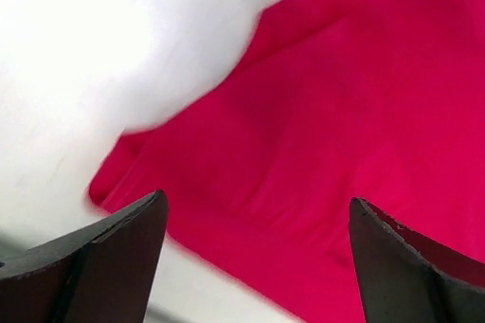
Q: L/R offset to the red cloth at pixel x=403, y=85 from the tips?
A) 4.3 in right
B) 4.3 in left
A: A
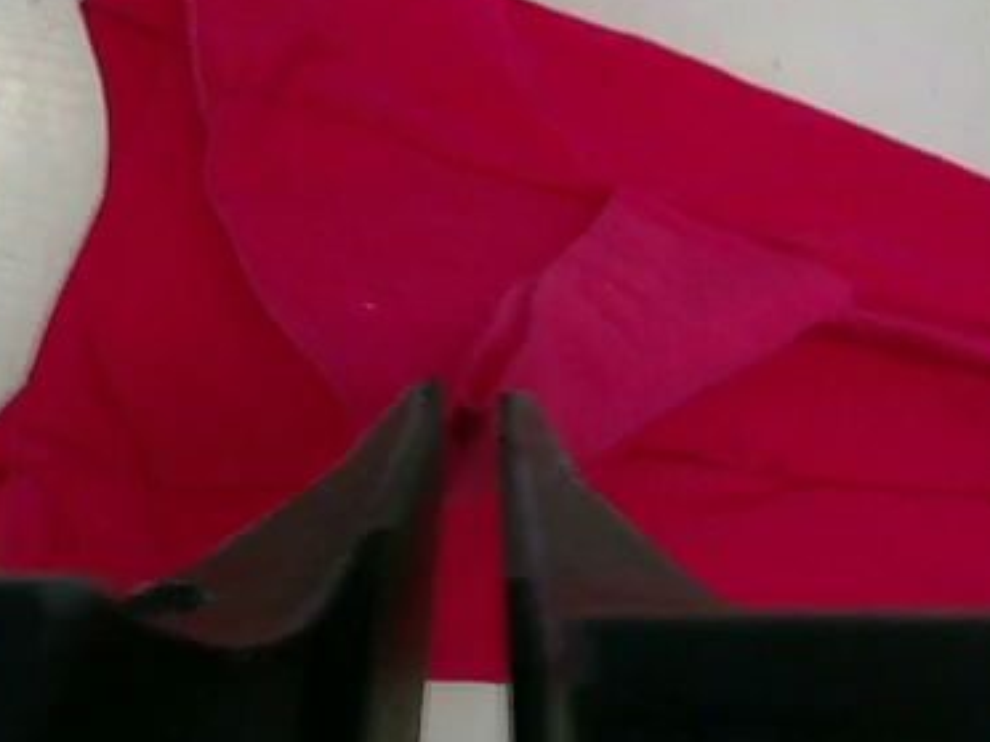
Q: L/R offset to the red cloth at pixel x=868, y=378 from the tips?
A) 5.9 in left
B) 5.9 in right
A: B
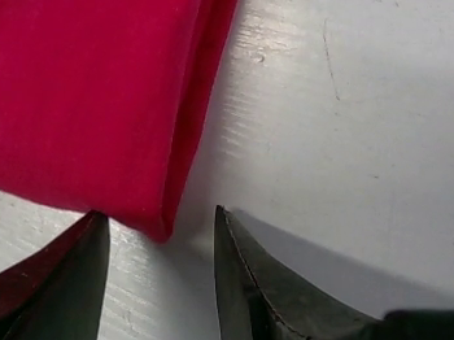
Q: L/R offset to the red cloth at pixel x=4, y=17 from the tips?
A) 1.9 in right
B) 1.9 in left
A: B
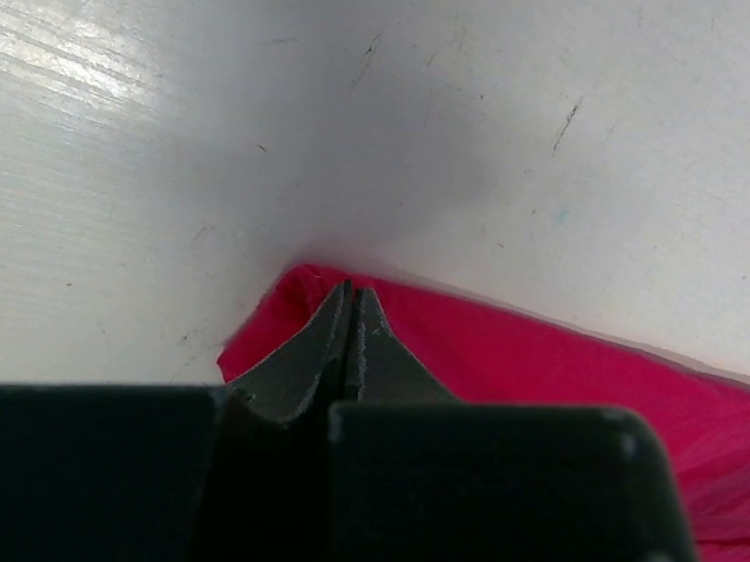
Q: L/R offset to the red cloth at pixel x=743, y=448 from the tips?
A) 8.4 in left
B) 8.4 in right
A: B
